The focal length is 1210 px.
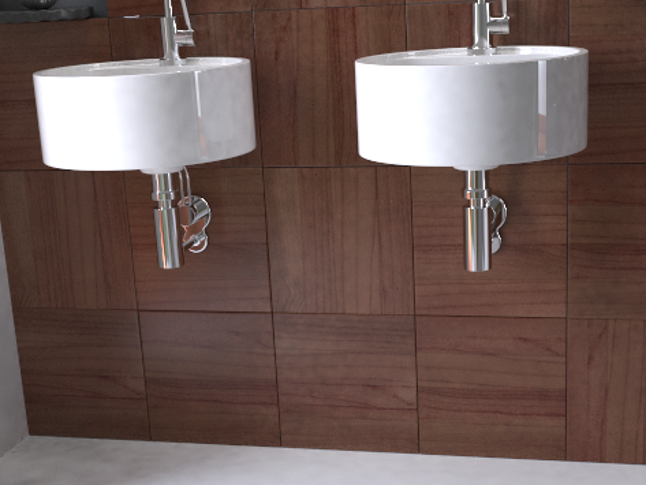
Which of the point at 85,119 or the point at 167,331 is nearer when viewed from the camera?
the point at 85,119

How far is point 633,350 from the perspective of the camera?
246 centimetres

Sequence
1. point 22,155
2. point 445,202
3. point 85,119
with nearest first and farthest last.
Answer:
point 85,119
point 445,202
point 22,155

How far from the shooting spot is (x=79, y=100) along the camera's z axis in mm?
2195

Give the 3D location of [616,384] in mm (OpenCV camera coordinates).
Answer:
(606, 293, 2484)

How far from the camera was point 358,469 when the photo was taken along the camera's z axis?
2568mm

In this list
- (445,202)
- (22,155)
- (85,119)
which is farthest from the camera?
(22,155)

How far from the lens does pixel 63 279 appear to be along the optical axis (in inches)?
108

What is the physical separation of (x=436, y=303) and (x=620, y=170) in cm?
46

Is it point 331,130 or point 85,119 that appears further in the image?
point 331,130

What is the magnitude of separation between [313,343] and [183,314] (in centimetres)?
30

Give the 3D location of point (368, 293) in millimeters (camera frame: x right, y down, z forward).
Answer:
(96, 108, 2576)

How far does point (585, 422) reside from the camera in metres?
2.52

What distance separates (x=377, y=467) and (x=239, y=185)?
672mm

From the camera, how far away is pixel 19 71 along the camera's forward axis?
2.66m

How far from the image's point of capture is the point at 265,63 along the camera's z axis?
2.52 m

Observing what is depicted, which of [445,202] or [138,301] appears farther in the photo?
[138,301]

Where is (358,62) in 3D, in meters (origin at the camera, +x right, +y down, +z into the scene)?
(0.06, -0.32, 2.18)

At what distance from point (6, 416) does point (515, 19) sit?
143cm

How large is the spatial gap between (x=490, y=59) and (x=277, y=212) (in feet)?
1.85

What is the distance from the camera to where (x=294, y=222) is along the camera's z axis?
2581 mm

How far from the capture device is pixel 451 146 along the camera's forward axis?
204 cm

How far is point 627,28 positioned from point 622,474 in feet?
2.93
